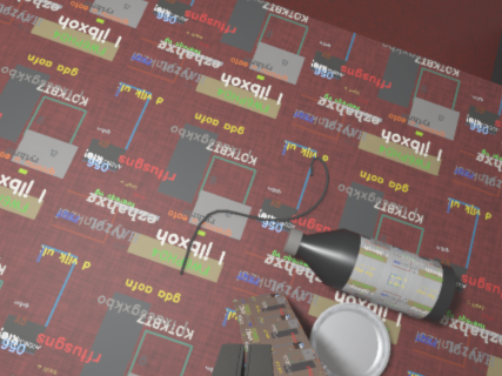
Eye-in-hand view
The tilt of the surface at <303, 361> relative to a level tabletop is 63°.
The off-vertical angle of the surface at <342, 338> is 90°.
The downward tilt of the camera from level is 72°.
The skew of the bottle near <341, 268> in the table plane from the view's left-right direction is 20°.
